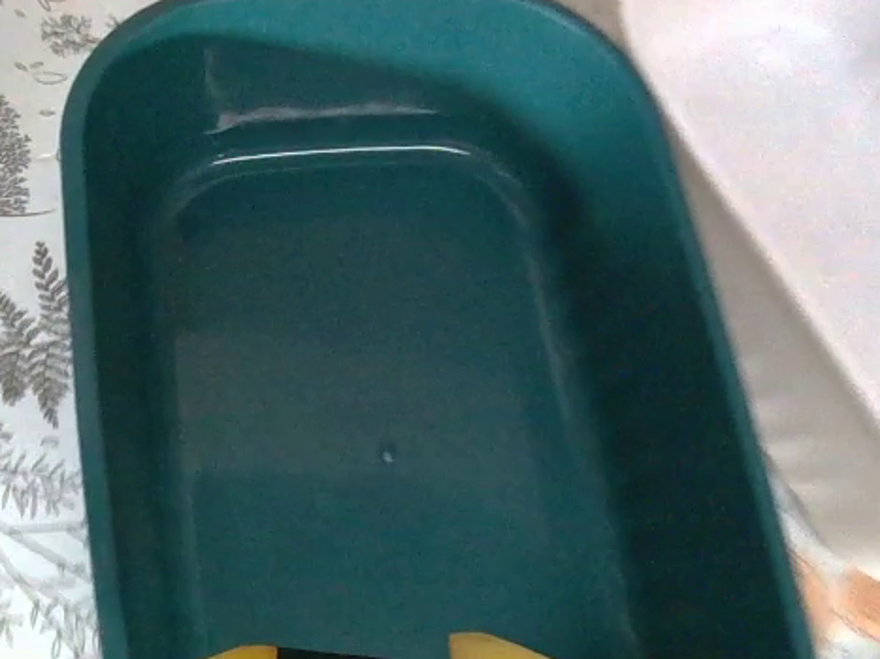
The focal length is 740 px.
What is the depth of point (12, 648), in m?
0.209
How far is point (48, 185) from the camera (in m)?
0.244
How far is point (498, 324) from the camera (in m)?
0.252
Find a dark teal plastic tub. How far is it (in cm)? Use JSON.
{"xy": [409, 394], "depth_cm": 24.1}
